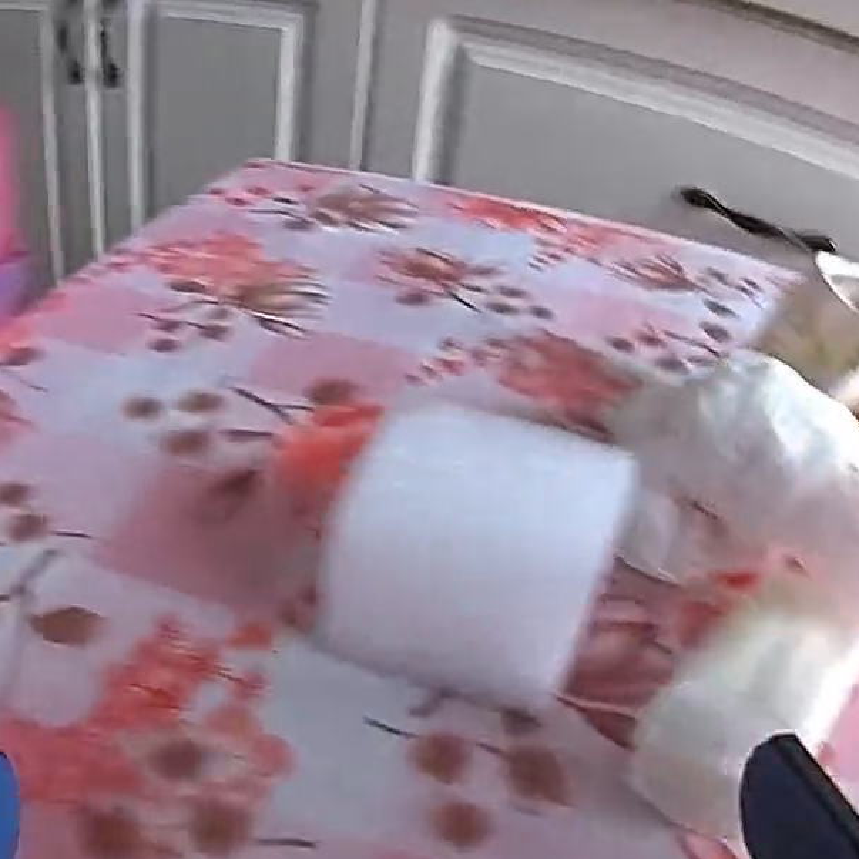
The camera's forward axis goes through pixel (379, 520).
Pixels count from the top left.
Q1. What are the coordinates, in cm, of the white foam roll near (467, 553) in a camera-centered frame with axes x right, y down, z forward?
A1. (2.0, 1.2, 20.7)

